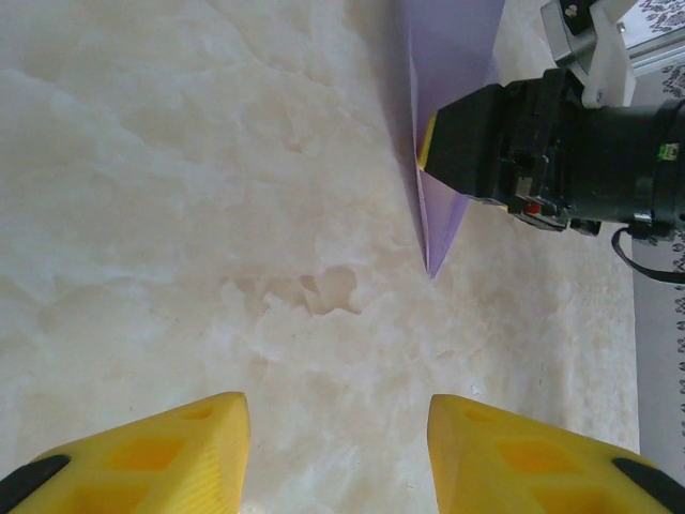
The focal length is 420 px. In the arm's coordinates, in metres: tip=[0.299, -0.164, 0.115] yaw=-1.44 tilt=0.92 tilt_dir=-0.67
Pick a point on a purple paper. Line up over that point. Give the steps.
Purple paper: pixel (451, 34)
Where the gripper would land: (163, 370)
Gap right in the image ≈ 0.191 m
Gap up in the image ≈ 0.229 m
Image right, in the arm's axes = (cos(yaw), sin(yaw)) = (cos(-1.44), sin(-1.44)) = (0.130, -0.991)
Image up, in the arm's axes = (-sin(yaw), cos(yaw)) = (0.991, 0.130)
Move = gap right × image right + gap up × image up = 0.191 × (0.130, -0.991) + 0.229 × (0.991, 0.130) = (0.252, -0.160) m
Target = tip + move = (0.299, -0.164) + (0.252, -0.160) = (0.551, -0.324) m
Distance to move = √(0.252² + (-0.160)²) = 0.299 m
Lined up before moving (within 0.02 m)? 0.299 ≥ 0.02, so no
